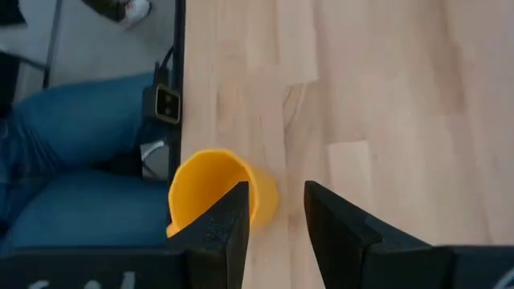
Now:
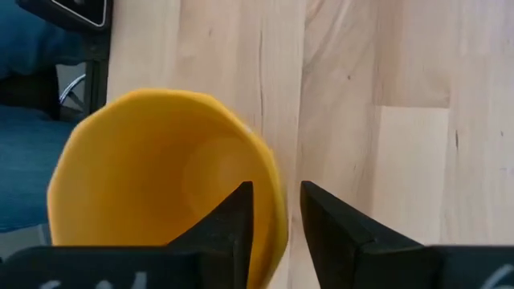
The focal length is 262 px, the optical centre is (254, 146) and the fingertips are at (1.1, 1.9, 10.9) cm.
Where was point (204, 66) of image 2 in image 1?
[231, 136]
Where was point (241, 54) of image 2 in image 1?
[250, 127]
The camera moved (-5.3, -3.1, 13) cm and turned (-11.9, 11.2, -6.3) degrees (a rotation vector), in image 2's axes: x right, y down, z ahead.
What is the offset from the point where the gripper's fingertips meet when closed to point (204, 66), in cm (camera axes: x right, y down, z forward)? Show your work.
In image 1: (231, 136)
Lens distortion: small
Corrected for the turn = (231, 136) rotated by (11.9, -11.2, 6.3) degrees = (181, 73)
Shift in x = 181 − 204 = -23 px
Pixels from centre = 181 − 254 = -73 px
Depth = (focal length × move right − pixels from centre × move ahead) ÷ shift = (262 × (-5.3) − (-73) × 13) ÷ (-23) = (-1388.6 − (-949)) ÷ (-23) = -439.6 ÷ (-23) = 19.1 cm
Right of the camera = (x − centre x) × depth ÷ focal length = (204 − 254) × 19.1 ÷ 262 = -3.6 cm
Down from the camera = (y − centre y) × depth ÷ focal length = (66 − 146) × 19.1 ÷ 262 = -5.8 cm
Offset = (right, down, depth) − fingertips = (-3.6, -5.8, 19.1) − (1.1, 1.9, 10.9) = (-4.7, -7.7, 8.2) cm
Is that point where the fingertips would close? no
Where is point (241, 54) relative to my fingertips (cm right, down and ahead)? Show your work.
In image 1: (250, 127)
Lens distortion: small
Corrected for the turn = (250, 127) rotated by (11.9, -11.2, 6.3) degrees = (202, 66)
Shift in x = 202 − 241 = -39 px
Pixels from centre = 202 − 254 = -52 px
Depth = (focal length × move right − pixels from centre × move ahead) ÷ shift = (262 × (-5.3) − (-52) × 13) ÷ (-39) = (-1388.6 − (-676)) ÷ (-39) = -712.6 ÷ (-39) = 18.3 cm
Right of the camera = (x − centre x) × depth ÷ focal length = (241 − 254) × 18.3 ÷ 262 = -0.9 cm
Down from the camera = (y − centre y) × depth ÷ focal length = (54 − 146) × 18.3 ÷ 262 = -6.4 cm
Offset = (right, down, depth) − fingertips = (-0.9, -6.4, 18.3) − (1.1, 1.9, 10.9) = (-2.0, -8.3, 7.4) cm
Is that point where the fingertips would close? no
